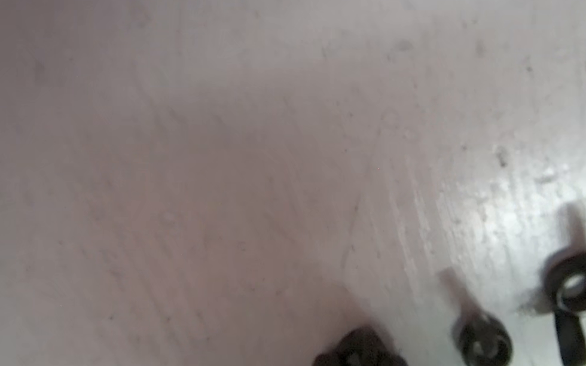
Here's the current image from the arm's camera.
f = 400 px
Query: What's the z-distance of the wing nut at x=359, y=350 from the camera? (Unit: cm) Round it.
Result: ~10 cm
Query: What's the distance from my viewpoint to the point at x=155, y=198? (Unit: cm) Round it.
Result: ~9 cm
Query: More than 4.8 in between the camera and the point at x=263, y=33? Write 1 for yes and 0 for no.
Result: 0
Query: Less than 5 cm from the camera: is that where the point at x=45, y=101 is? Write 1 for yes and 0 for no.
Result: 0
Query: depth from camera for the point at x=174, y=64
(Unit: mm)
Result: ~81 mm
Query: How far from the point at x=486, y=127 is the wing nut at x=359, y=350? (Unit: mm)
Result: ~56 mm
